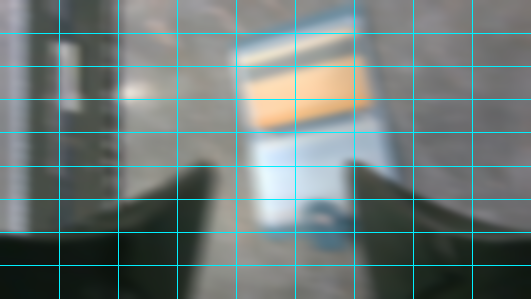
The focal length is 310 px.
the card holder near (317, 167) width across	10 centimeters
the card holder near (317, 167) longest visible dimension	17 centimeters
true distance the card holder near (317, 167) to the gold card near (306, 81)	6 centimeters
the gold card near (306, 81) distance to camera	22 centimeters
